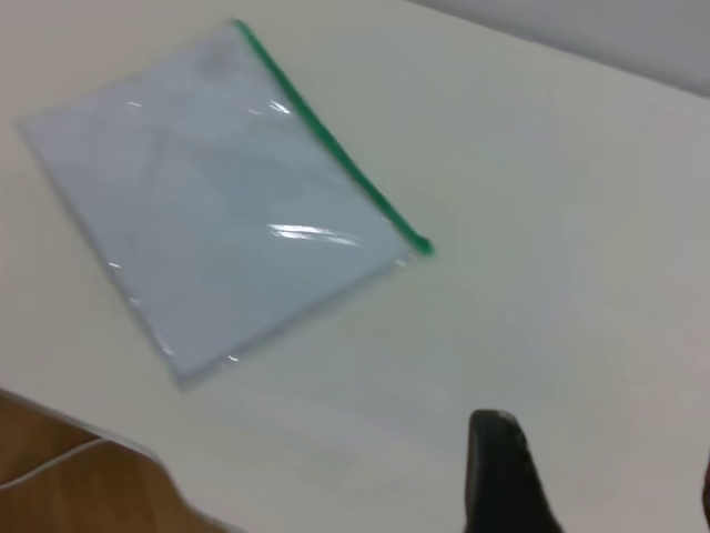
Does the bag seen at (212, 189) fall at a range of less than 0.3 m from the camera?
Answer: Nope
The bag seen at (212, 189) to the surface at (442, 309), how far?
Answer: 0.209 m
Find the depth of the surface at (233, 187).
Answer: 0.551 m
